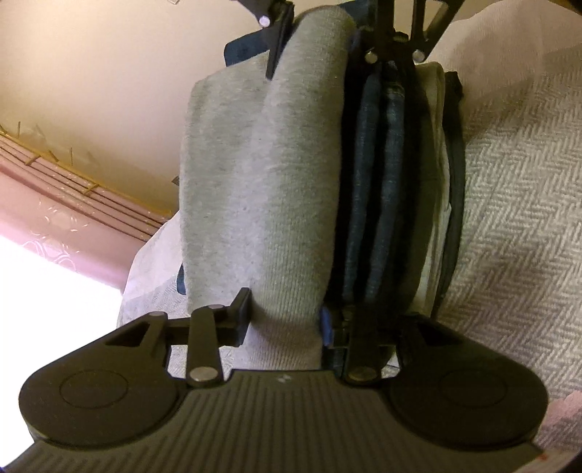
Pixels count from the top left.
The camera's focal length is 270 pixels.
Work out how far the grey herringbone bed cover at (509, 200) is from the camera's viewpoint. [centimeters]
16.9 centimeters
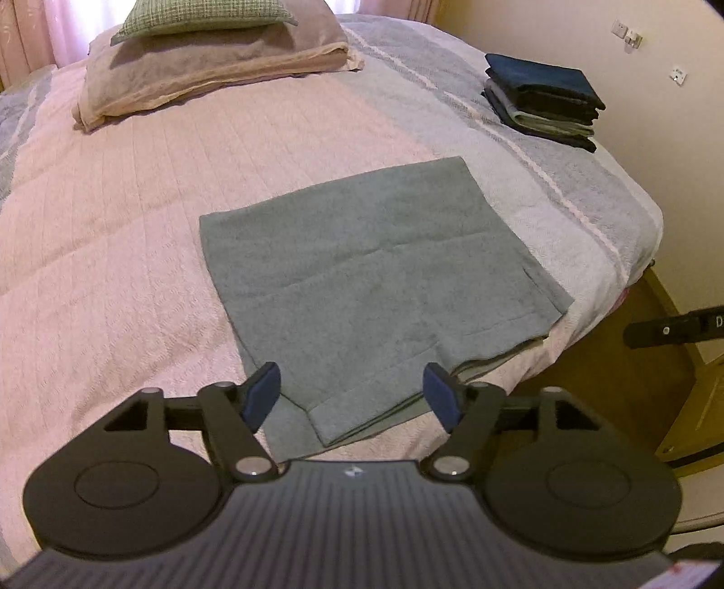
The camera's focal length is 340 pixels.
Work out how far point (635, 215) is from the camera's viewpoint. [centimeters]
67.3 centimeters
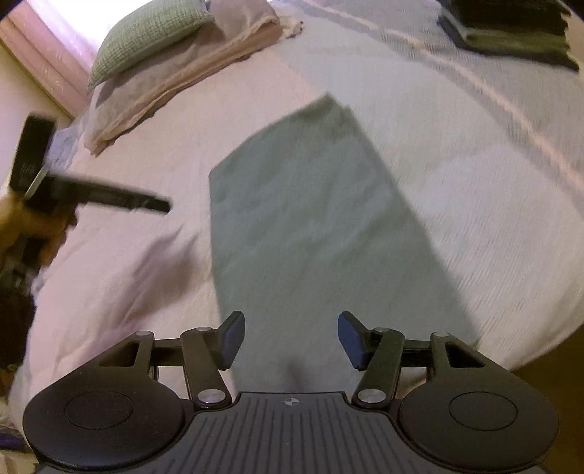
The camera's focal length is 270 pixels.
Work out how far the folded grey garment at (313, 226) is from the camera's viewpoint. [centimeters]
29.8 centimeters
